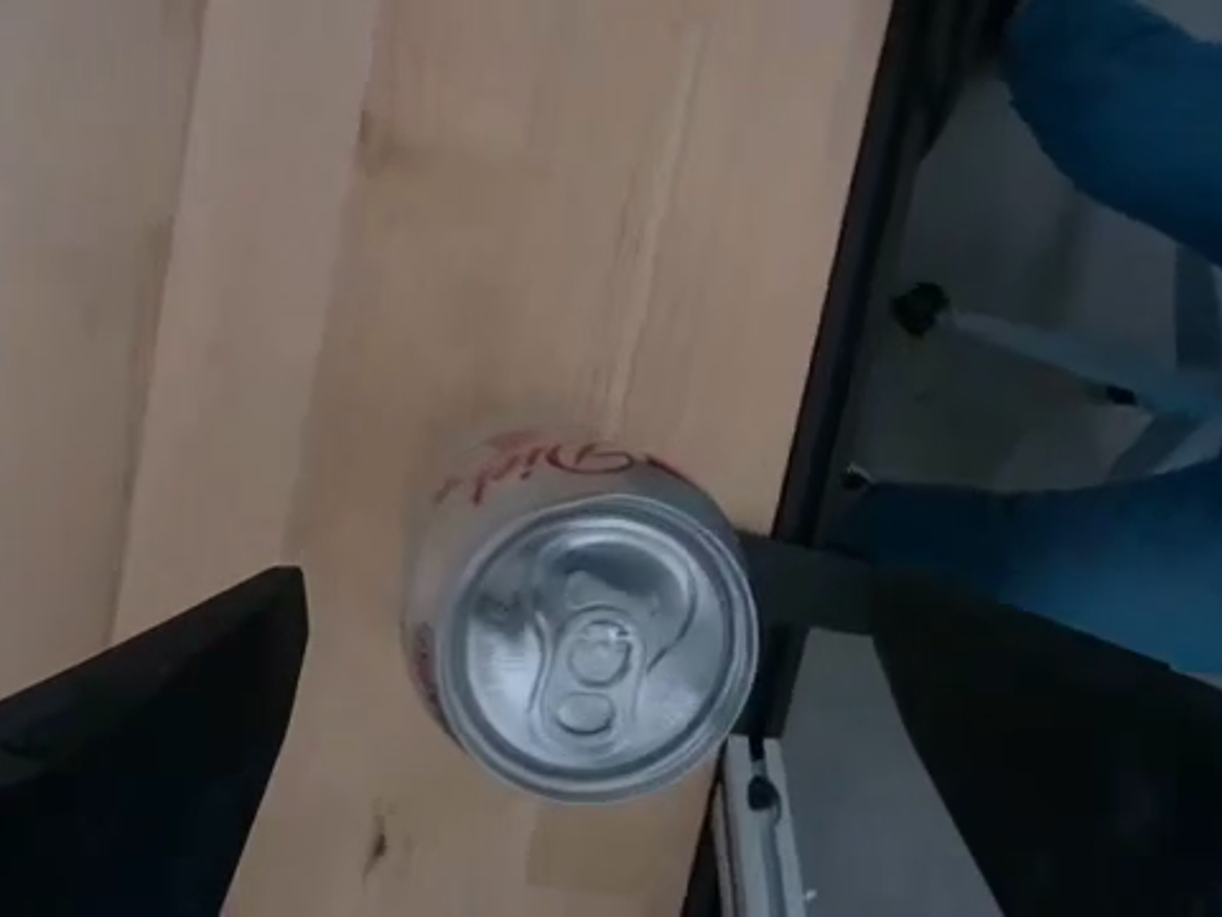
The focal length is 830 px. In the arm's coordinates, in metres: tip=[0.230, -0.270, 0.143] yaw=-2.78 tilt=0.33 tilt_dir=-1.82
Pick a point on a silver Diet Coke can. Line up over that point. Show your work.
Silver Diet Coke can: at (581, 638)
Where the gripper would land: (551, 561)
Gap right in the image ~ 0.005 m
Gap up in the image ~ -0.013 m
Image right, in the arm's axes = (cos(yaw), sin(yaw)) = (cos(-2.78), sin(-2.78)) = (-0.935, -0.354)
Image up, in the arm's axes = (-sin(yaw), cos(yaw)) = (0.354, -0.935)
Move = gap right * image right + gap up * image up = 0.005 * (-0.935, -0.354) + (-0.013) * (0.354, -0.935) = (-0.009, 0.010) m
New position = tip + move = (0.230, -0.270) + (-0.009, 0.010) = (0.221, -0.260) m
Distance to move = sqrt((-0.009)**2 + 0.010**2) = 0.013 m
Already lined up (within 0.02 m)? 0.013 < 0.02, so yes
